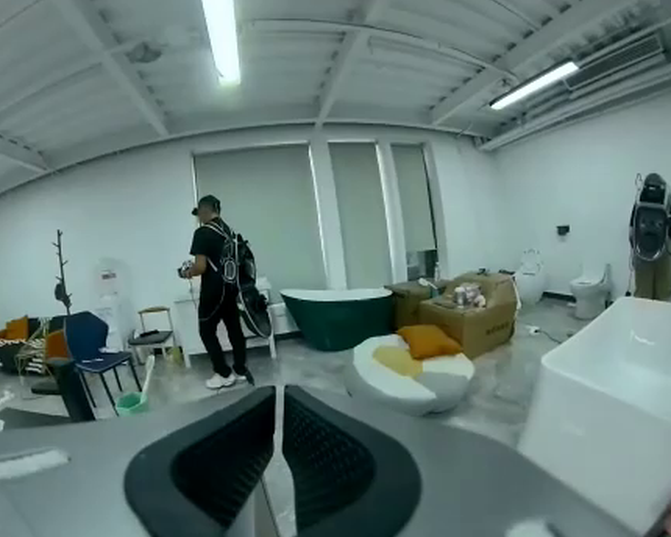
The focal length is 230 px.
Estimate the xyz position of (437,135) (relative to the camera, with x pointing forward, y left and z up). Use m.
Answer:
(3.539, -1.716, 2.102)

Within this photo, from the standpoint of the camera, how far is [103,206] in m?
2.05

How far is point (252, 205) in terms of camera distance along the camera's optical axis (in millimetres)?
2817

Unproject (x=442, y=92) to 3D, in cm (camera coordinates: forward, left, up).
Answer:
(268.7, -150.0, 224.6)

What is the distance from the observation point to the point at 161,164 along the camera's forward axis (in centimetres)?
229.9

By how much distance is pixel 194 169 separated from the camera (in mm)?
2528

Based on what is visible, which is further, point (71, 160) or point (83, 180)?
point (83, 180)

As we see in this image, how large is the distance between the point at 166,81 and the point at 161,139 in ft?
2.67

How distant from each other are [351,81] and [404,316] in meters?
2.66

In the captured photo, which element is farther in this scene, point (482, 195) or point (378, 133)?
point (482, 195)

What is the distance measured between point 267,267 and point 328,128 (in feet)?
6.75

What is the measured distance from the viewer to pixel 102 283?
76.40 inches

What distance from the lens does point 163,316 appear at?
81.95 inches

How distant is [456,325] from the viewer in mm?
2024

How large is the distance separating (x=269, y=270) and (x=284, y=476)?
232.5 cm

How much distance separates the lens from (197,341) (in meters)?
2.15

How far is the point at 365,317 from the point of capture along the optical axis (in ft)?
8.54

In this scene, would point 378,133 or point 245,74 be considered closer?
point 245,74

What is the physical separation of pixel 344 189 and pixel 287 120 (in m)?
1.15

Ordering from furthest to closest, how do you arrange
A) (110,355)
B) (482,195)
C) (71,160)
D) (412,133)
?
1. (482,195)
2. (412,133)
3. (71,160)
4. (110,355)

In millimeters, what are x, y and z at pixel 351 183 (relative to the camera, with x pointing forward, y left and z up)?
(3207, -249, 1162)

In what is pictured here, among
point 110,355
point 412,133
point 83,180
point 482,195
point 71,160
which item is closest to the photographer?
point 110,355

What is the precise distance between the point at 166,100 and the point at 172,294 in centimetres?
224.7
